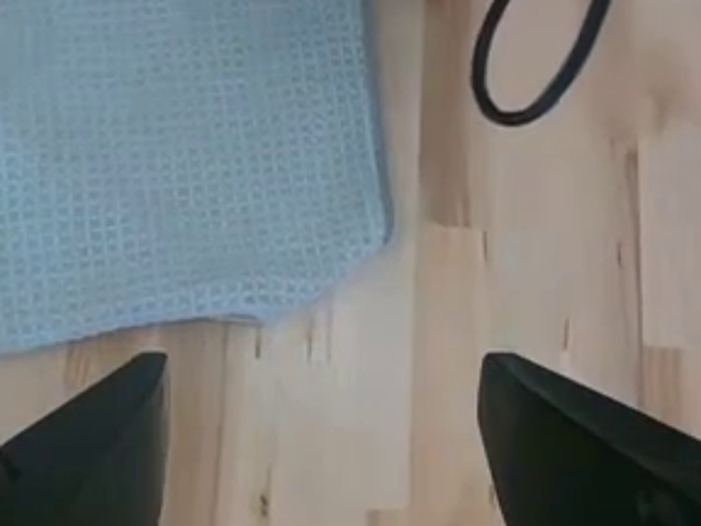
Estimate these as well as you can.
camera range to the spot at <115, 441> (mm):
75
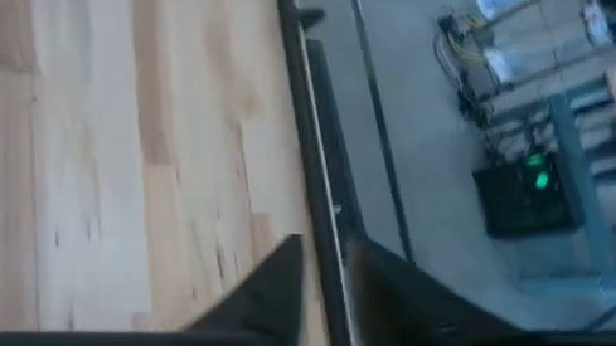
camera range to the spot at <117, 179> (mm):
395
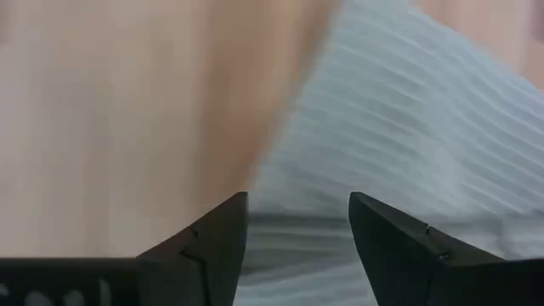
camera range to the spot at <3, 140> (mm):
127
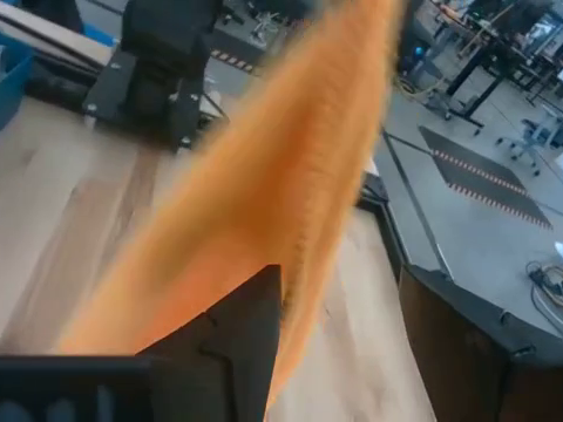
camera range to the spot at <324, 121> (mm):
90
